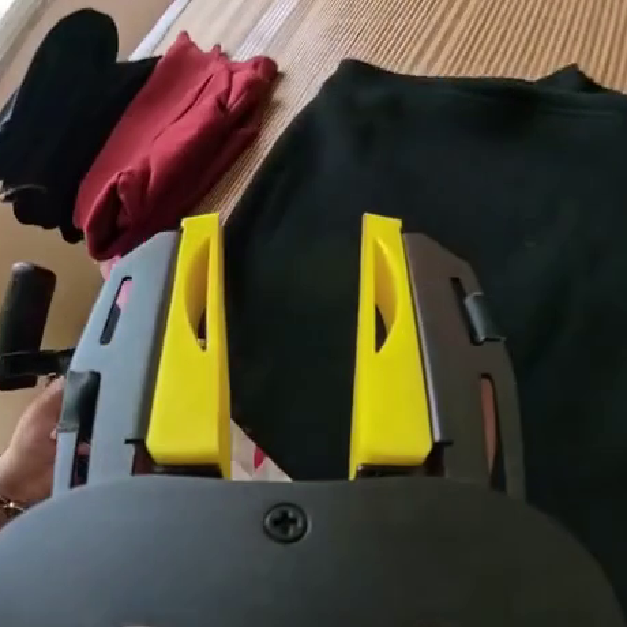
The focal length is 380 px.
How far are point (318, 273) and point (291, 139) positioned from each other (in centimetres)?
13.6

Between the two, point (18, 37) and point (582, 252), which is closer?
point (582, 252)

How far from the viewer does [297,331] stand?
286mm

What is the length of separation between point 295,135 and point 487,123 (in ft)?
0.570

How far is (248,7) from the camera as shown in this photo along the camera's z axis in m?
0.502

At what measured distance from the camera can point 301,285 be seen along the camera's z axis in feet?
0.962

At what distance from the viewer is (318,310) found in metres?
0.281

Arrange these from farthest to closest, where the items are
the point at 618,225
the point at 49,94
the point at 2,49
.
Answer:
the point at 2,49, the point at 49,94, the point at 618,225

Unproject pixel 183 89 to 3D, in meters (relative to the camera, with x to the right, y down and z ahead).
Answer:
(-0.170, -0.287, 0.419)

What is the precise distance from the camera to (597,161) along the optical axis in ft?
0.607

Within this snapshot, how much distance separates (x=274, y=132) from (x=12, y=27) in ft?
4.415

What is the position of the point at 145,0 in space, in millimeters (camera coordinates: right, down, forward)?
(-606, -1096, 971)

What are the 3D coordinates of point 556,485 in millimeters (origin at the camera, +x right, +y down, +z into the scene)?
(126, 95, 172)

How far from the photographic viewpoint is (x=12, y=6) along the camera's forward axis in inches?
30.47

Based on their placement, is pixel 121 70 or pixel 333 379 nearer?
pixel 333 379

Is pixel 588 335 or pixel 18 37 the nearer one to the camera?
pixel 588 335

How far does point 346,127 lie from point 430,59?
4.76 inches

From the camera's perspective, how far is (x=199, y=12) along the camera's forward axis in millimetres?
596

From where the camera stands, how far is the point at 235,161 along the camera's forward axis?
0.397m

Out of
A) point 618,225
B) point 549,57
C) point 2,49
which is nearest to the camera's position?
point 618,225

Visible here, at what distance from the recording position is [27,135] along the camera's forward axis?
40.7cm

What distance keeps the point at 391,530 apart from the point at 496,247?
0.666ft

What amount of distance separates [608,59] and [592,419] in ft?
0.898
